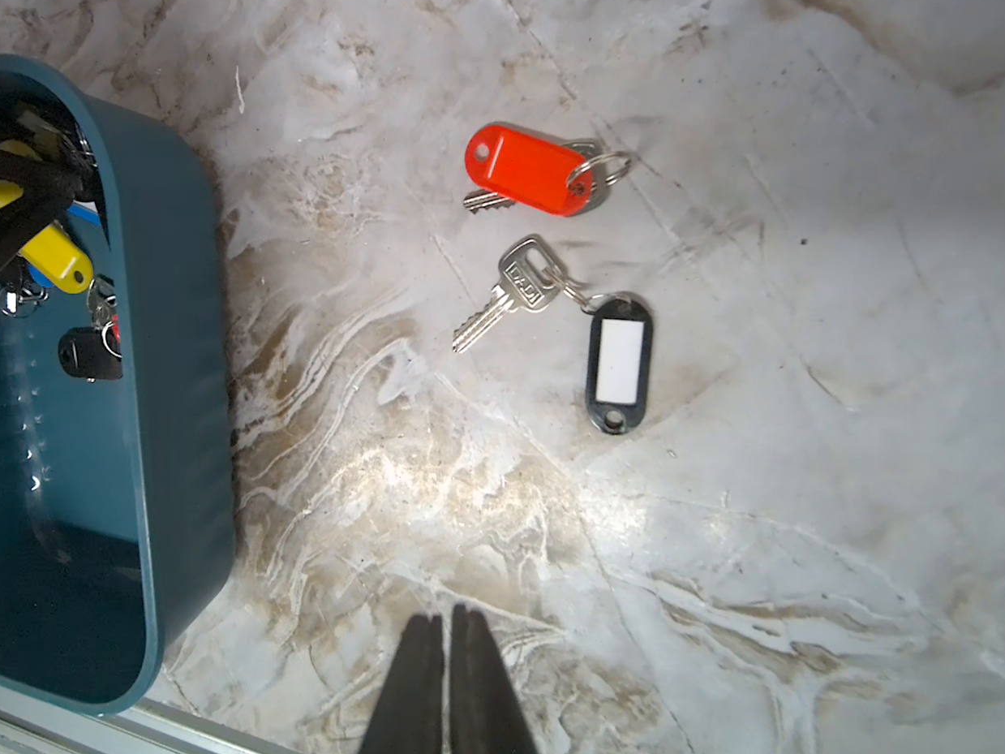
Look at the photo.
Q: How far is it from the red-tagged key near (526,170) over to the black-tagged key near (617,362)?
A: 7.4 centimeters.
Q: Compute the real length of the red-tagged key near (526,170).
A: 4.8 centimeters.
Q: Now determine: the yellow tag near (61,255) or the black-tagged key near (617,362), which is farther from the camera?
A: The yellow tag.
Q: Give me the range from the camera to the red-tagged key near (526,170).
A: 20.0 centimeters.
